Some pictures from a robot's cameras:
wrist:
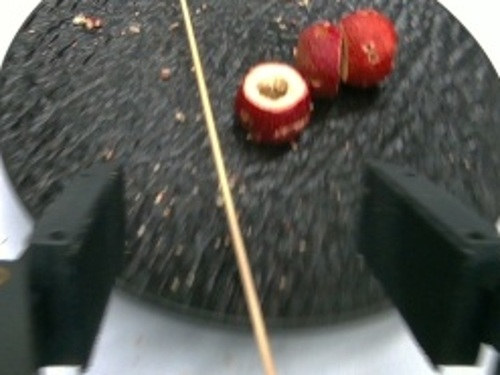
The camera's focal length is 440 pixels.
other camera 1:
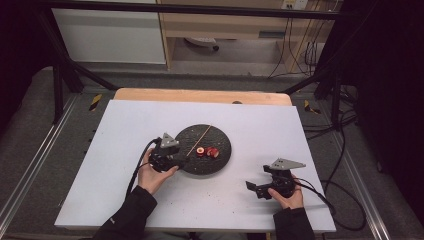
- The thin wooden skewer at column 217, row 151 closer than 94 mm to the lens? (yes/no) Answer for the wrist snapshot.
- No.
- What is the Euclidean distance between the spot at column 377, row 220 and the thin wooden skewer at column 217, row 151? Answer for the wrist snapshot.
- 87 mm.
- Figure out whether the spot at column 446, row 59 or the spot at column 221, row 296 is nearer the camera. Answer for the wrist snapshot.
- The spot at column 221, row 296.
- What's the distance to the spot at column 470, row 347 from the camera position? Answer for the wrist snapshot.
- 80 mm.
